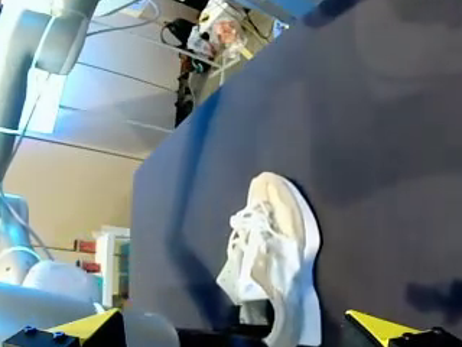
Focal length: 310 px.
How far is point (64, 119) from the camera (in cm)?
210.4
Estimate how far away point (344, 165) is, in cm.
42.3
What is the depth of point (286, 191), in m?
0.46
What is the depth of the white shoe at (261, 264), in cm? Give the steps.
Actual size ≈ 12.4 cm
Opposite edges: (224, 265), (312, 263)
Size in the image = √((312 - 224)² + (265 - 263)²) = 88 px
Depth = focal length · actual size / size in the image = 310 · 12.4 / 88 = 43.7 cm
